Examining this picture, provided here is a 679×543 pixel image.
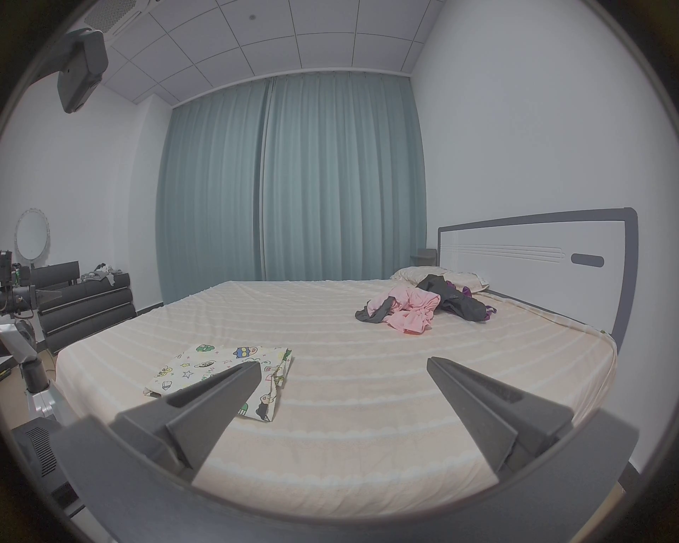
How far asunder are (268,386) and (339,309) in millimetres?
553

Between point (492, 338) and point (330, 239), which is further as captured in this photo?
point (330, 239)

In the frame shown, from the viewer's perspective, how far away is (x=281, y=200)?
1.741 metres

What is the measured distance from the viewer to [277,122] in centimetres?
161.7

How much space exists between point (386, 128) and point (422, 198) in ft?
2.875

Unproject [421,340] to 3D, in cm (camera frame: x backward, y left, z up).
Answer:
(-53.0, -26.2, -21.6)

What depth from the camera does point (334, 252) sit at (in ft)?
5.997

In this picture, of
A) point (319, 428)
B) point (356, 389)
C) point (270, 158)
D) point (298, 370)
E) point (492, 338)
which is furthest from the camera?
point (270, 158)

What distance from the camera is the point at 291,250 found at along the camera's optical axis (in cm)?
181.8

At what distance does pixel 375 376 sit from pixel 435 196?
1.740 metres

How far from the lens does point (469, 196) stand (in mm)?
1095

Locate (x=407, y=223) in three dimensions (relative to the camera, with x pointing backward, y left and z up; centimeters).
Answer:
(-184.2, -72.8, 51.2)

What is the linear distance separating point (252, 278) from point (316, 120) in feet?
6.100

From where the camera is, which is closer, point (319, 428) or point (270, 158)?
point (319, 428)

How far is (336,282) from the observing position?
1.440 m

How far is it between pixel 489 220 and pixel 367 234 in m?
1.104

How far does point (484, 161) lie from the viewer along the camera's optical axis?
2.876 feet

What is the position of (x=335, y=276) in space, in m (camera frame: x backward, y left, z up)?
(-1.857, 0.039, -0.045)

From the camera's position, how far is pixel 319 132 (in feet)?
5.419

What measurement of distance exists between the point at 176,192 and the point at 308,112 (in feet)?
6.022

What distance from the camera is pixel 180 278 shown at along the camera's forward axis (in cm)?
181.5

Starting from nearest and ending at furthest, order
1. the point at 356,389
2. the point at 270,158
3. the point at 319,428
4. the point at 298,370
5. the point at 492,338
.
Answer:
the point at 319,428 → the point at 356,389 → the point at 298,370 → the point at 492,338 → the point at 270,158

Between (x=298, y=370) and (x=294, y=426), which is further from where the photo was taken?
(x=298, y=370)
